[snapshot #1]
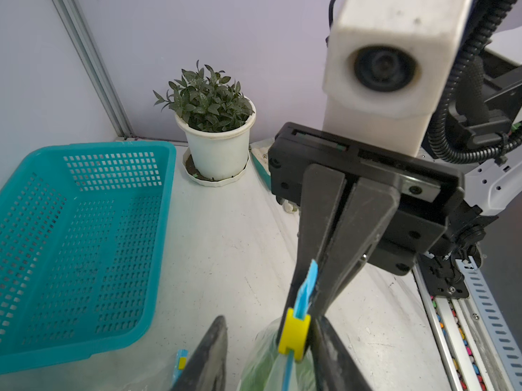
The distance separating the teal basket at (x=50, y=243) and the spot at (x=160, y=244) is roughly 0.253 m.
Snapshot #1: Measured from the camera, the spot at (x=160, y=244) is 0.369 m away.
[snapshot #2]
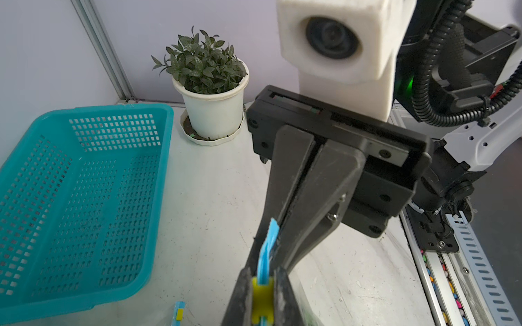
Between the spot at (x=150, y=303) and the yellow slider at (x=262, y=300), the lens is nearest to the yellow slider at (x=262, y=300).
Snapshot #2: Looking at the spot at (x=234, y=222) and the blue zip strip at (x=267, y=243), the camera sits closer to the blue zip strip at (x=267, y=243).
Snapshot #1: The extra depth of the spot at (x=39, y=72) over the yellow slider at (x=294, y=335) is 0.378 m.
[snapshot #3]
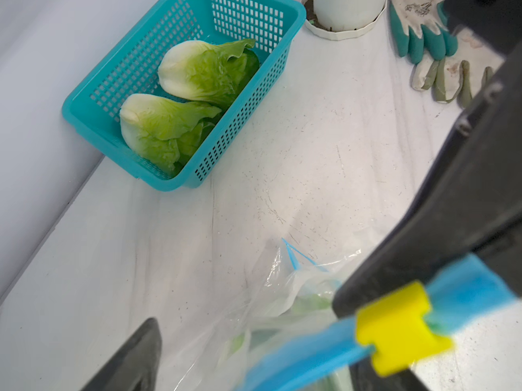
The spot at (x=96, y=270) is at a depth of 0.437 m.
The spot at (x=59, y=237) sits 0.465 m from the camera.
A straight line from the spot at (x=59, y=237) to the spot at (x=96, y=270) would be 0.099 m long.
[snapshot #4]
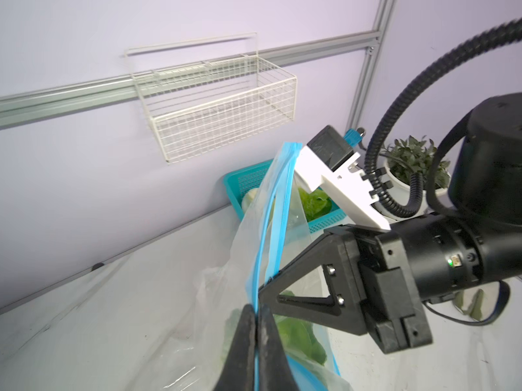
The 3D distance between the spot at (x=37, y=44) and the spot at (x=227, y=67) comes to 0.304 m.
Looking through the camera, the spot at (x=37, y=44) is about 0.316 m away.
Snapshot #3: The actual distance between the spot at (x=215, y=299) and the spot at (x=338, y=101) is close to 0.366 m.
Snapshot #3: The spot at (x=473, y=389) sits 0.320 m from the camera.
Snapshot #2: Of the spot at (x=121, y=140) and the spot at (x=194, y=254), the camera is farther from the spot at (x=121, y=140).
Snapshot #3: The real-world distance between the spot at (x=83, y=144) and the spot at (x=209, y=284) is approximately 0.334 m.
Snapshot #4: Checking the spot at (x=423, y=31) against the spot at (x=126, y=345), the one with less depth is the spot at (x=126, y=345).
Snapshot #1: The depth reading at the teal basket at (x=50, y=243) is 0.461 m.
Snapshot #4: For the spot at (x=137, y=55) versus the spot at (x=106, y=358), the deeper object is the spot at (x=106, y=358).
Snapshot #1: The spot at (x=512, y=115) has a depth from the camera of 0.199 m.
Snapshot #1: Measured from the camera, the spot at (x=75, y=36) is 0.524 m away.
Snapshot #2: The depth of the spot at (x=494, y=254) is 0.439 m.
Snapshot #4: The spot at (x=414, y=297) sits 0.134 m from the camera.
